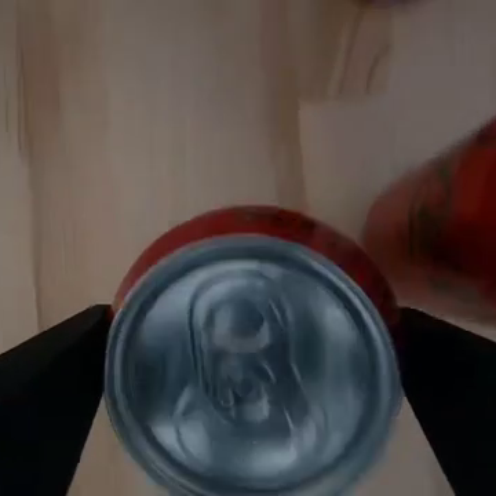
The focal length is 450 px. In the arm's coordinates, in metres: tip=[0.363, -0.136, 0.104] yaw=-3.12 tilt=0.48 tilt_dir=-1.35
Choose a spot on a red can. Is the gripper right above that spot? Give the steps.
Red can: at (251, 361)
Spot straight below the gripper: (256, 329)
Error right in the picture ~ 0.000 m
Error up in the picture ~ -0.005 m
Picture right, in the arm's axes = (cos(yaw), sin(yaw)) = (cos(-3.12), sin(-3.12)) = (-1.000, -0.022)
Picture up, in the arm's axes = (-sin(yaw), cos(yaw)) = (0.022, -1.000)
Move = error right * picture right + error up * picture up = 0.000 * (-1.000, -0.022) + (-0.005) * (0.022, -1.000) = (0.000, 0.005) m
New position = tip + move = (0.363, -0.136) + (0.000, 0.005) = (0.363, -0.131) m
Distance to move = sqrt(0.000**2 + 0.005**2) = 0.005 m
Lined up (within 0.02 m)? 0.005 < 0.02, so yes
